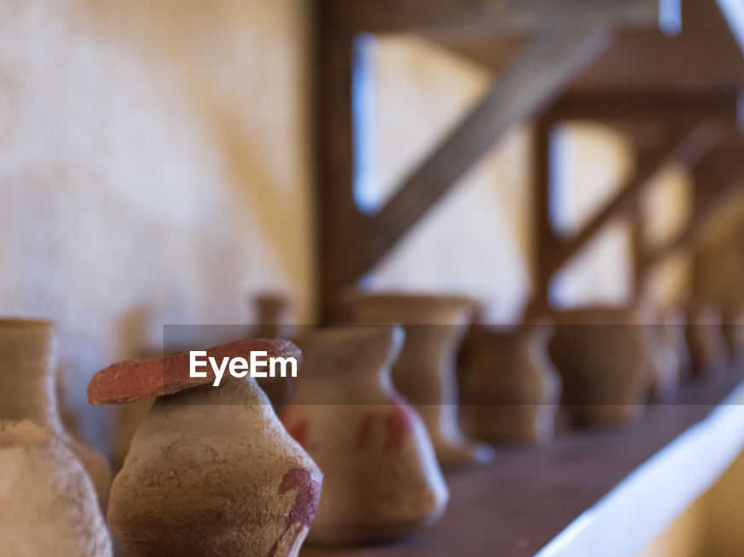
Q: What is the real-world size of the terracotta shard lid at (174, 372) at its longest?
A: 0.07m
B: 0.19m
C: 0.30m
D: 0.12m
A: A
